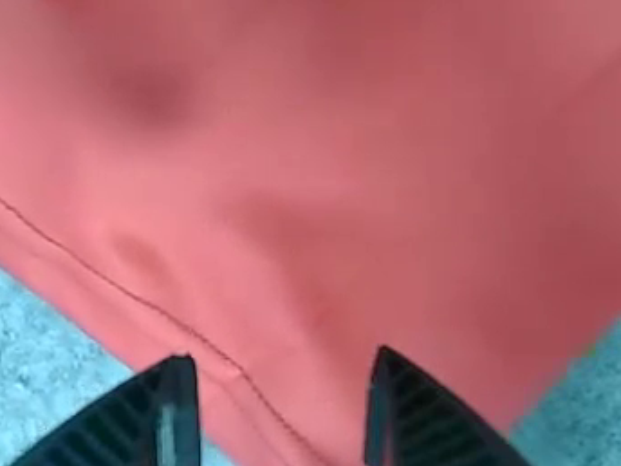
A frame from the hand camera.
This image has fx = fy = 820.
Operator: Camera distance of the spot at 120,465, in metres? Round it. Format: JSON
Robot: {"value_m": 0.10}
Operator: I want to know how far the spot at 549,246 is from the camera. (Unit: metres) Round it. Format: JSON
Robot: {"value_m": 0.20}
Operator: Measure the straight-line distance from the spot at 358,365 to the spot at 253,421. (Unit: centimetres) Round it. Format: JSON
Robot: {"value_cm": 3}
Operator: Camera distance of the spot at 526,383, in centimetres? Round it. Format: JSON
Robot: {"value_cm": 23}
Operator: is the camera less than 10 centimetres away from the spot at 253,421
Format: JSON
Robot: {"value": false}
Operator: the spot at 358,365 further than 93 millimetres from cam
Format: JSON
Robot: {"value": true}
